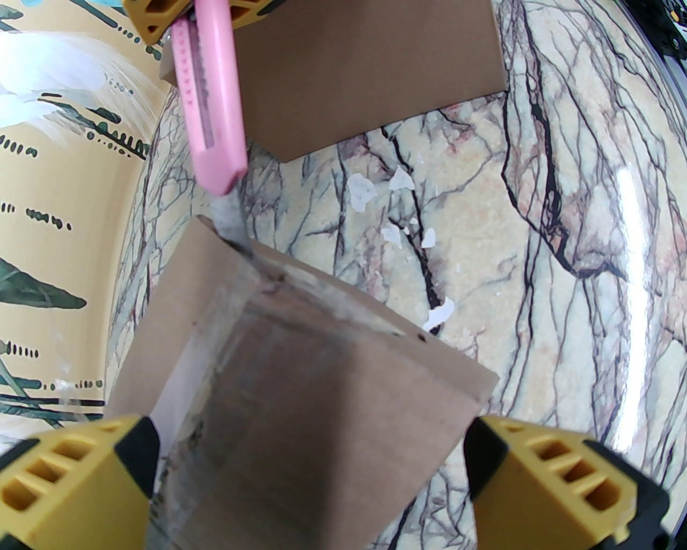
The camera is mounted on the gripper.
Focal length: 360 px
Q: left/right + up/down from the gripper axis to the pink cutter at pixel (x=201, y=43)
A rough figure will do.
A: left 3 centimetres and up 10 centimetres
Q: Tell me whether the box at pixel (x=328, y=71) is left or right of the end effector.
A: right
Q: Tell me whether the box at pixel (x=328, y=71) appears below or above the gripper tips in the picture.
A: above
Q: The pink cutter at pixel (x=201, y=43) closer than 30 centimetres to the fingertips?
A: yep
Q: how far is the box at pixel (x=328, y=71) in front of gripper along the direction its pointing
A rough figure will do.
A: 21 centimetres
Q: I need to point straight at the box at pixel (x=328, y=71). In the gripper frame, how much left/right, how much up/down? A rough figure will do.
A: right 3 centimetres and up 10 centimetres
